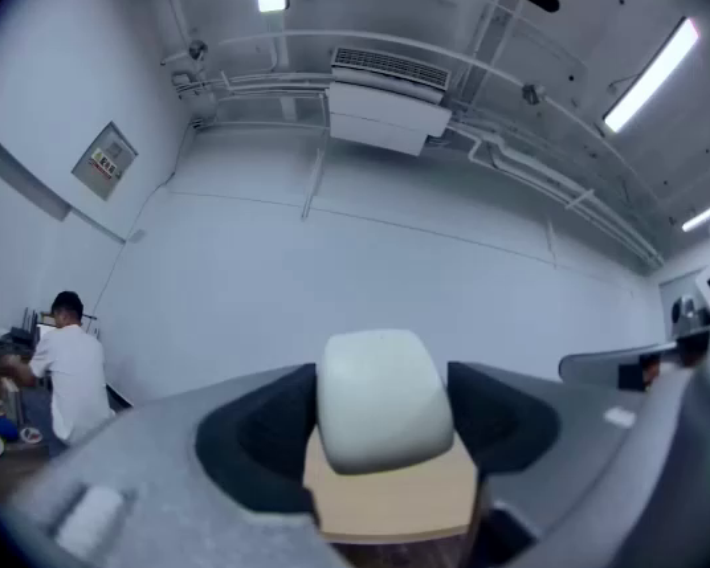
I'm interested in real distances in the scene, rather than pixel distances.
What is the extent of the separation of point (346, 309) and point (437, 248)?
2.823 feet

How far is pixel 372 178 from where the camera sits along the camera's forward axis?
1.621 meters

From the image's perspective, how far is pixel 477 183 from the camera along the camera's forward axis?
5.586 ft

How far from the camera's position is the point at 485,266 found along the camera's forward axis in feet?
4.853

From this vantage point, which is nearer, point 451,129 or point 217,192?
point 451,129

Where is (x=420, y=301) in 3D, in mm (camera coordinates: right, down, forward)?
(468, 128, 1384)

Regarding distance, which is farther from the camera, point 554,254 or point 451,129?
point 554,254

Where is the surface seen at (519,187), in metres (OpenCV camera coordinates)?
(1.952, -1.134, 1.765)

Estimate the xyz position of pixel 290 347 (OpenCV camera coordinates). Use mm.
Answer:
(-420, 417, 1266)

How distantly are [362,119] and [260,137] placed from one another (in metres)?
1.128

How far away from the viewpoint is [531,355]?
51.66 inches

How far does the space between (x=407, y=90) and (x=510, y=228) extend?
156.0 centimetres

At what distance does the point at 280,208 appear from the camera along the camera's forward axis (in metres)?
1.489

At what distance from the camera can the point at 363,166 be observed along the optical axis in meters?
1.648

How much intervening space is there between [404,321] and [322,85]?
196.2 cm

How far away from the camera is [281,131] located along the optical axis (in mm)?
1633

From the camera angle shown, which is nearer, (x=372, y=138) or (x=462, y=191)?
(x=372, y=138)

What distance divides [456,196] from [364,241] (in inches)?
40.37

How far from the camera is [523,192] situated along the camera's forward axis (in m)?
1.750

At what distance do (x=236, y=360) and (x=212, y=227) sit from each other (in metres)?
1.052

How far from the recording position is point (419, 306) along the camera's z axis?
137.4cm
